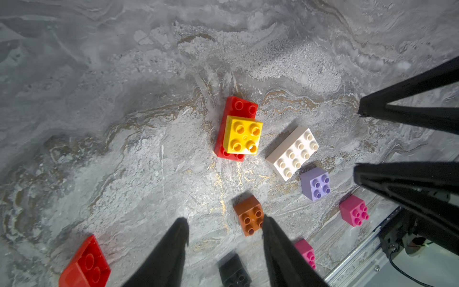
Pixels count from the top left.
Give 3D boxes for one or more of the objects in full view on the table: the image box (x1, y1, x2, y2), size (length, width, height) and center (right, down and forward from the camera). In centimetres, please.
1. white toy brick: [266, 127, 319, 181]; [6.4, 3.4, 2.3]; [7.9, 0.9, 21.0] cm

